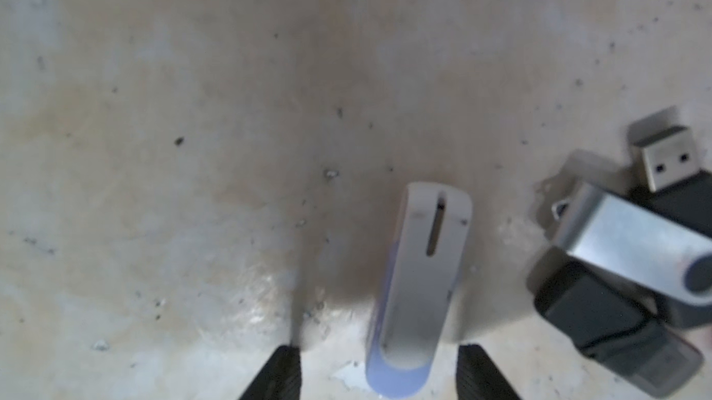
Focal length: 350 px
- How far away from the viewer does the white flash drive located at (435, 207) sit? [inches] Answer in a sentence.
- Looking through the camera, the white flash drive located at (435, 207) is about 3.4 in away.
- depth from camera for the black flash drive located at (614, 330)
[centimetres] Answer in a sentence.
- From where the picture was taken, the black flash drive located at (614, 330) is about 9.6 cm away.
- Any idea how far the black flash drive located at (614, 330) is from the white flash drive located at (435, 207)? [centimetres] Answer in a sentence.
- The segment joining the black flash drive located at (614, 330) and the white flash drive located at (435, 207) has a length of 6.1 cm.
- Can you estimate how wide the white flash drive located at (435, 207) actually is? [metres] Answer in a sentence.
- In reality, the white flash drive located at (435, 207) is 0.018 m wide.
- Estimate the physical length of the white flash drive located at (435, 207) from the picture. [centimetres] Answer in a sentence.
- The span of the white flash drive located at (435, 207) along its longest direction is 5.8 cm.
